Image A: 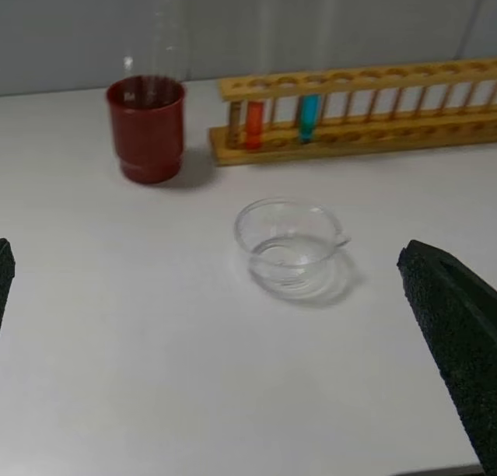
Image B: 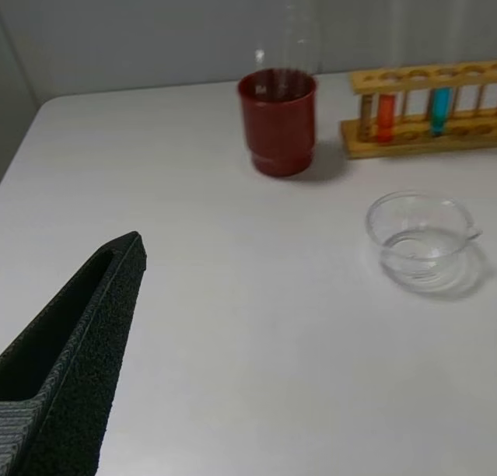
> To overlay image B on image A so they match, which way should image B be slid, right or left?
left
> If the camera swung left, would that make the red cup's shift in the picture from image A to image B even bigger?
yes
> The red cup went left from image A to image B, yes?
no
